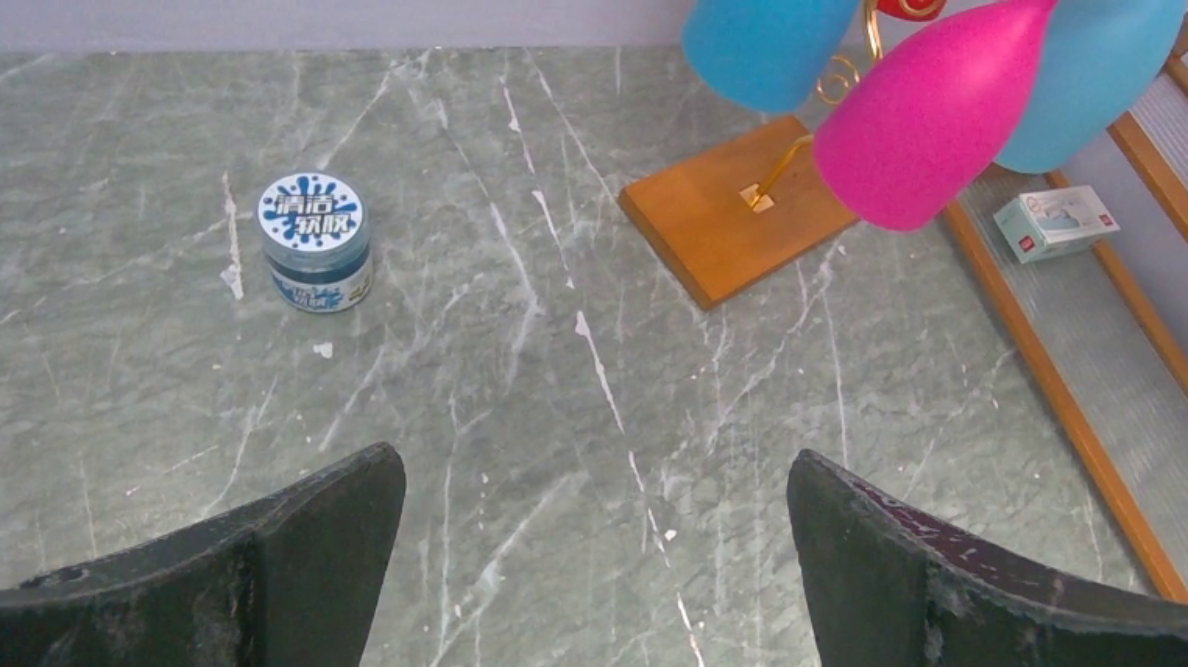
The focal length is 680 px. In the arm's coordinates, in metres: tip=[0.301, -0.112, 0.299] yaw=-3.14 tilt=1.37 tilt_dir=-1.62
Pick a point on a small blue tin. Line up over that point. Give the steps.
Small blue tin: pixel (312, 211)
Going straight down, the gripper lands at: (479, 622)
Gap right in the picture ≈ -0.130 m
Gap up in the picture ≈ 0.218 m
Picture right, in the arm's axes = (cos(yaw), sin(yaw)) = (cos(-3.14), sin(-3.14)) = (-1.000, -0.002)
Picture up, in the arm's axes = (-sin(yaw), cos(yaw)) = (0.002, -1.000)
Move = gap right × picture right + gap up × picture up = -0.130 × (-1.000, -0.002) + 0.218 × (0.002, -1.000) = (0.130, -0.218) m
Target = tip + move = (0.301, -0.112) + (0.130, -0.218) = (0.431, -0.330) m
Length of the move = √(0.130² + (-0.218)²) = 0.254 m
Lined up to begin with (within 0.02 m)? 0.254 ≥ 0.02, so no
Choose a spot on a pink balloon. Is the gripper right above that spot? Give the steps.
Pink balloon: pixel (917, 128)
Going straight down, the gripper lands at: (479, 622)
Gap right in the picture ≈ 0.168 m
Gap up in the picture ≈ 0.209 m
Picture right, in the arm's axes = (cos(yaw), sin(yaw)) = (cos(-3.14), sin(-3.14)) = (-1.000, -0.002)
Picture up, in the arm's axes = (-sin(yaw), cos(yaw)) = (0.002, -1.000)
Move = gap right × picture right + gap up × picture up = 0.168 × (-1.000, -0.002) + 0.209 × (0.002, -1.000) = (-0.168, -0.209) m
Target = tip + move = (0.301, -0.112) + (-0.168, -0.209) = (0.133, -0.321) m
Length of the move = √((-0.168)² + (-0.209)²) = 0.268 m
Lined up (within 0.02 m)? 0.268 ≥ 0.02, so no
